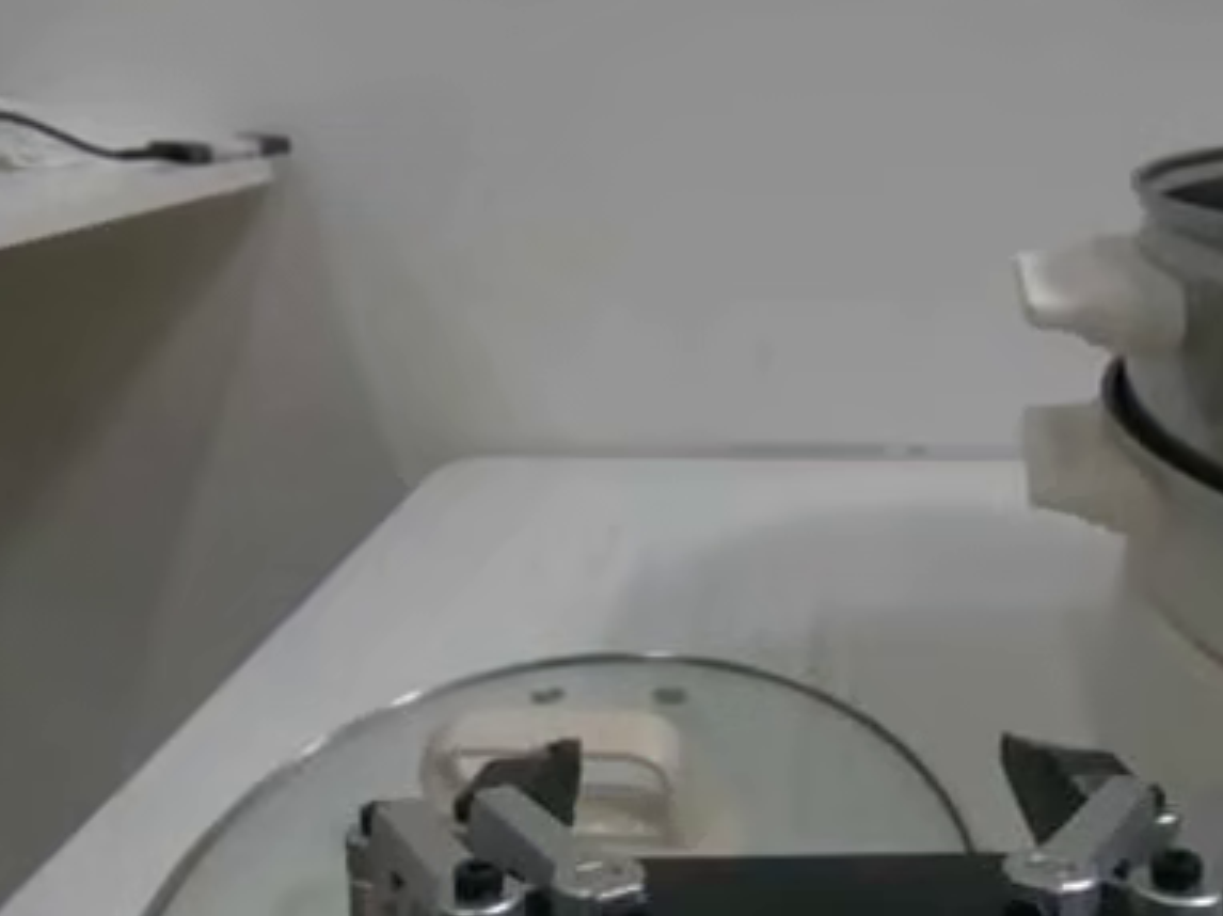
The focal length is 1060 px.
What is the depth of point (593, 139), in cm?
65.6
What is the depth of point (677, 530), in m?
0.627
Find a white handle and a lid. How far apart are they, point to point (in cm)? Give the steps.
White handle: at (1102, 296), depth: about 31.5 cm
Lid: at (741, 763), depth: about 42.0 cm
Offset across the image: about 19.7 cm
Depth offset = 42.0 - 31.5 = 10.5 cm
Total distance = sqrt(offset across the image^2 + depth offset^2) = sqrt(19.7^2 + 10.5^2) = 22.3 cm
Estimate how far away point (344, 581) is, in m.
0.588
